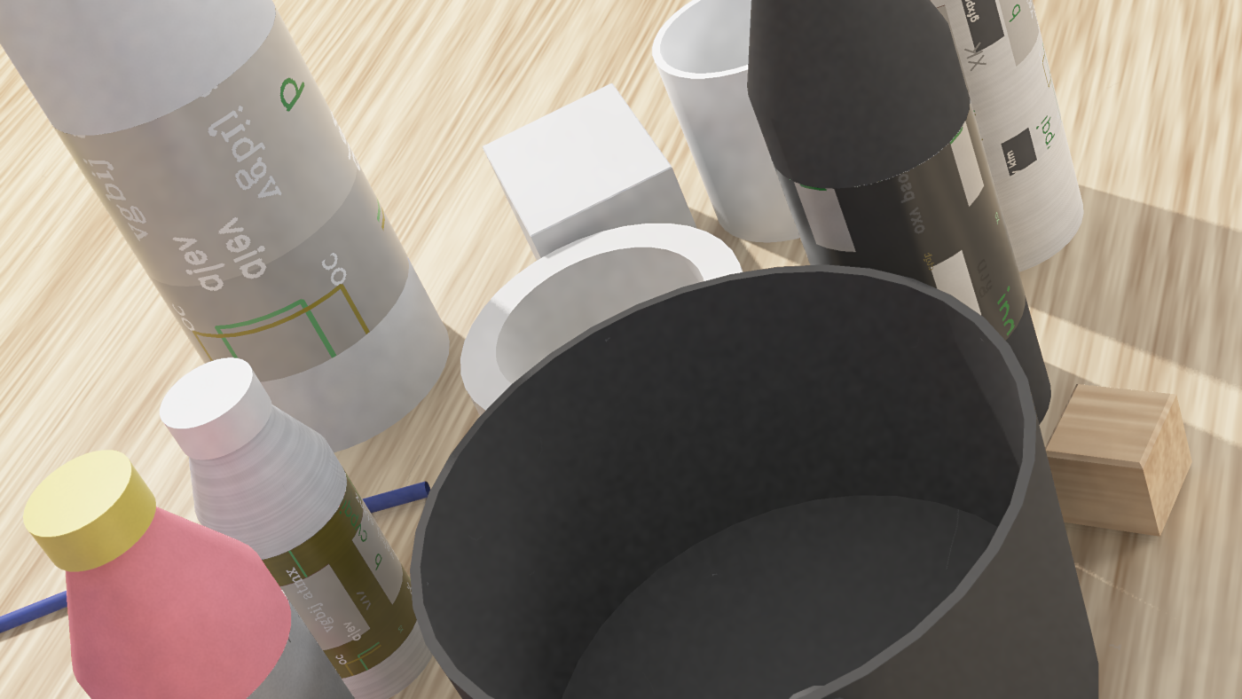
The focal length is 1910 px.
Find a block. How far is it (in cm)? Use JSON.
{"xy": [1119, 458], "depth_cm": 54.2}
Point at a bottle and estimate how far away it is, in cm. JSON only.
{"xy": [167, 597], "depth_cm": 48.3}
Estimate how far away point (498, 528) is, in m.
0.557
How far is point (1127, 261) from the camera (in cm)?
65.1
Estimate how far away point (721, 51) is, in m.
0.745
